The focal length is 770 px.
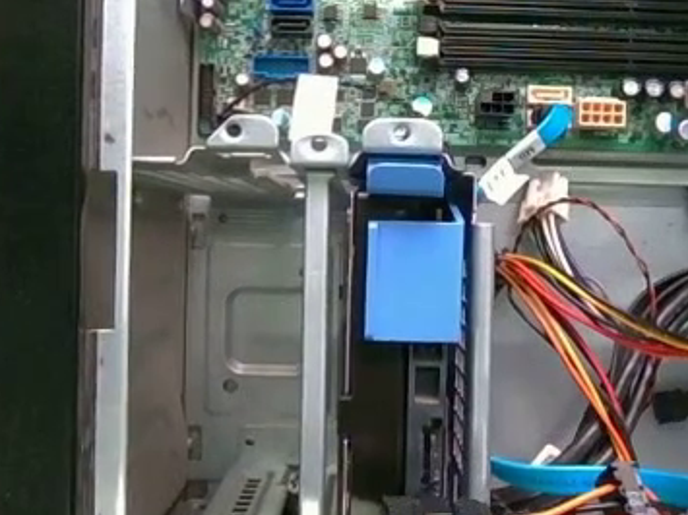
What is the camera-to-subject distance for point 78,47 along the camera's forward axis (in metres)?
0.151

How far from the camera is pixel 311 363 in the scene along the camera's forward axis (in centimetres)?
17.0

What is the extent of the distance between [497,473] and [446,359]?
0.210ft

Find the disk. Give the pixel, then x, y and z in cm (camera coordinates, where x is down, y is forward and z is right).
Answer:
(413, 345), at (2.0, 17.1, 1.6)

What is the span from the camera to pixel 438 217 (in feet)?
0.558

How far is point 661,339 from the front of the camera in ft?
0.817

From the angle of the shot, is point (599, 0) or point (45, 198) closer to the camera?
point (45, 198)

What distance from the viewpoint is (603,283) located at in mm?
313

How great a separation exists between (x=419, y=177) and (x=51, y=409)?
87mm

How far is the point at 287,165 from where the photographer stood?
177 millimetres

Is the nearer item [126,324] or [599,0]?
[126,324]

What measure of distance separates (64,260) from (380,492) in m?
0.084

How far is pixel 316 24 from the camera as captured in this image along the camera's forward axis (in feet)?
0.994

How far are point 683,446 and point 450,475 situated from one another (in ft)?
0.624

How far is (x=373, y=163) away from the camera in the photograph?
163 mm

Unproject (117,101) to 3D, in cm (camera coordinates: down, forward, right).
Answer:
(-3.2, 15.7, -4.6)

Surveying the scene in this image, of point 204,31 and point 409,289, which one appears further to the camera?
point 204,31

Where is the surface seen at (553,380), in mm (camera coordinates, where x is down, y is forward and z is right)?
(52, 319, 88)
